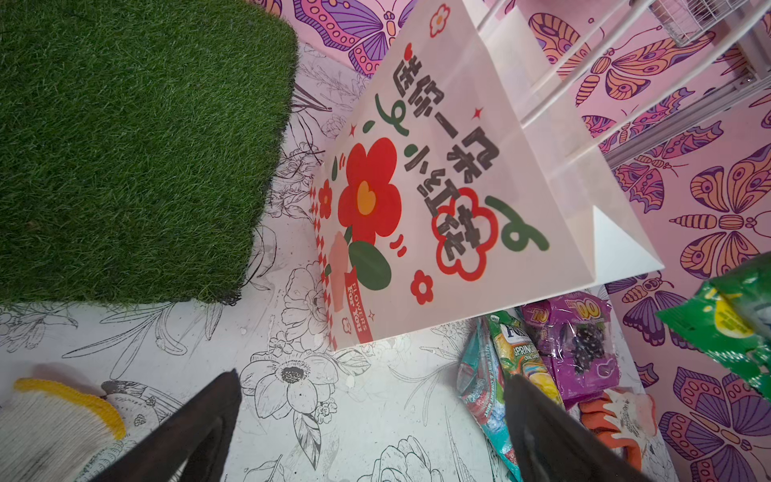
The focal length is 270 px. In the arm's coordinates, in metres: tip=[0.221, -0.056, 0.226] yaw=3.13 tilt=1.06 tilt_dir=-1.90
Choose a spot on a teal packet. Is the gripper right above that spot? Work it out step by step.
Teal packet: pixel (480, 397)
Where the gripper would land: (265, 395)
Error right in the picture ≈ 0.252 m
Error up in the picture ≈ -0.003 m
Picture right, in the arm's axes = (cos(yaw), sin(yaw)) = (cos(3.13), sin(3.13)) = (-1.000, 0.012)
Picture up, in the arm's axes = (-sin(yaw), cos(yaw)) = (-0.012, -1.000)
Move = error right × picture right + error up × picture up = 0.252 × (-1.000, 0.012) + (-0.003) × (-0.012, -1.000) = (-0.252, 0.006) m
New position = tip + move = (0.221, -0.056) + (-0.252, 0.006) = (-0.031, -0.050) m
Length of the move = √((-0.252)² + 0.006²) = 0.252 m
Lined up (within 0.02 m)? 0.252 ≥ 0.02, so no
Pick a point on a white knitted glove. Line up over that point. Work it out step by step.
White knitted glove: pixel (54, 421)
Where the gripper would land: (265, 395)
Error right in the picture ≈ -0.141 m
Error up in the picture ≈ -0.016 m
Picture right, in the arm's axes = (cos(yaw), sin(yaw)) = (cos(3.13), sin(3.13)) = (-1.000, 0.012)
Picture up, in the arm's axes = (-sin(yaw), cos(yaw)) = (-0.012, -1.000)
Move = error right × picture right + error up × picture up = -0.141 × (-1.000, 0.012) + (-0.016) × (-0.012, -1.000) = (0.141, 0.014) m
New position = tip + move = (0.221, -0.056) + (0.141, 0.014) = (0.362, -0.042) m
Length of the move = √(0.141² + 0.014²) = 0.142 m
Lined up already (within 0.02 m)? 0.142 ≥ 0.02, so no
